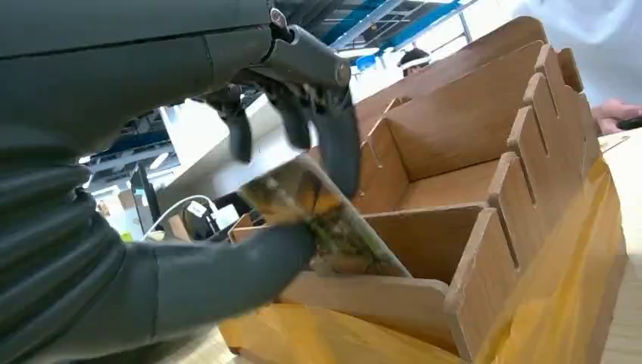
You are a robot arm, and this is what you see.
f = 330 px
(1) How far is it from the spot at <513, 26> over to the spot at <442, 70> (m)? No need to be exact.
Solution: 0.05 metres.
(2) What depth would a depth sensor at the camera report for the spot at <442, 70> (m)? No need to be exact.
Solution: 0.22 metres.
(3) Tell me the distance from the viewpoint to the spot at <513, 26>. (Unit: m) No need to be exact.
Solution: 0.19 metres.
